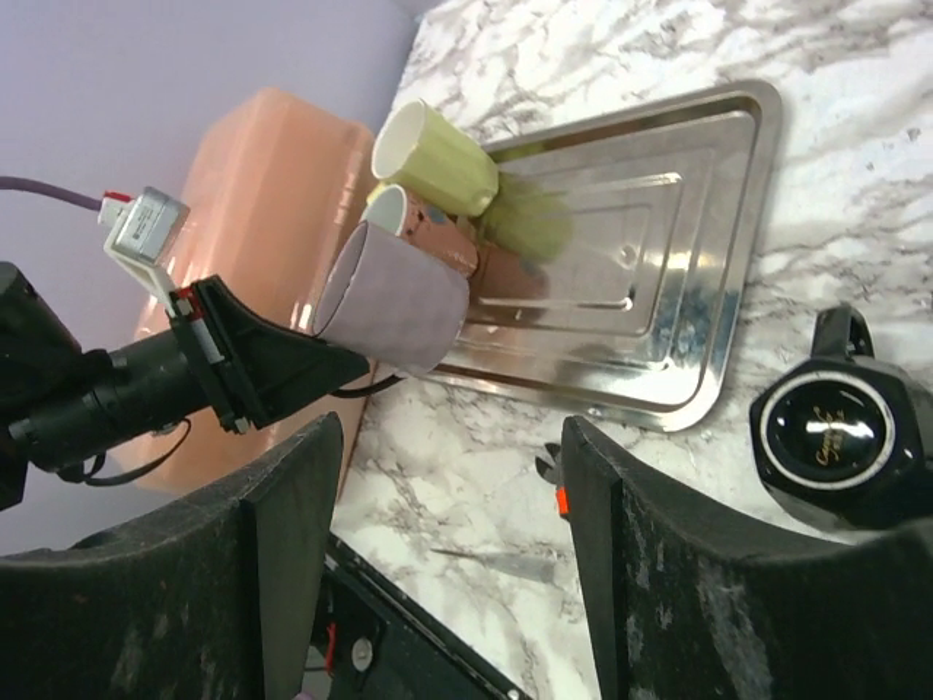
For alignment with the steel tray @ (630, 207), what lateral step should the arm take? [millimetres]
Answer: 137 millimetres right
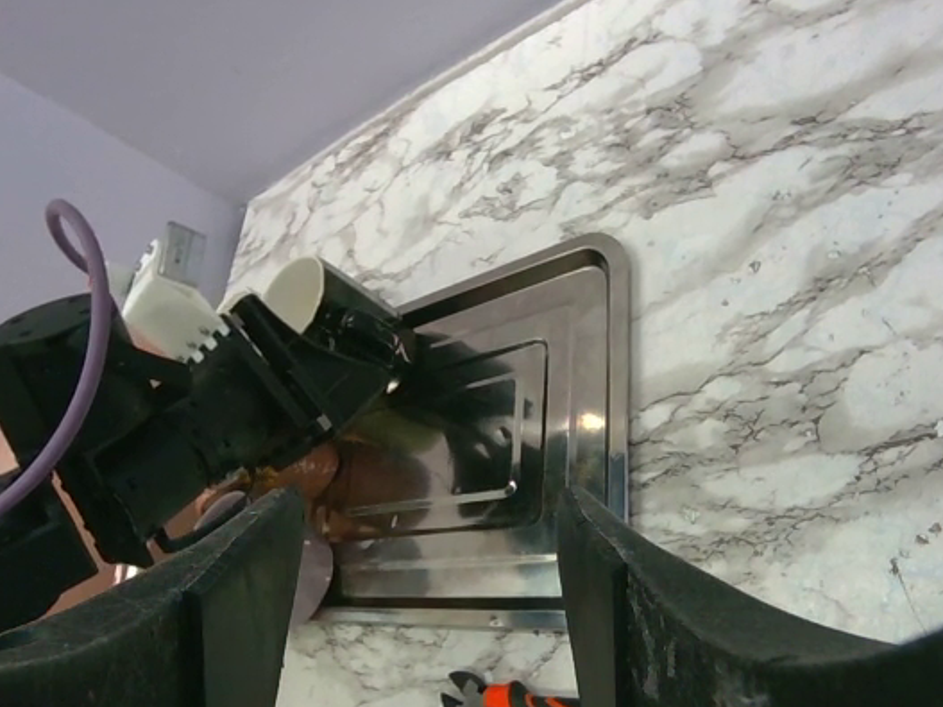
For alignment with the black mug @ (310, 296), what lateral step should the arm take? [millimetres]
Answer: 94 millimetres left
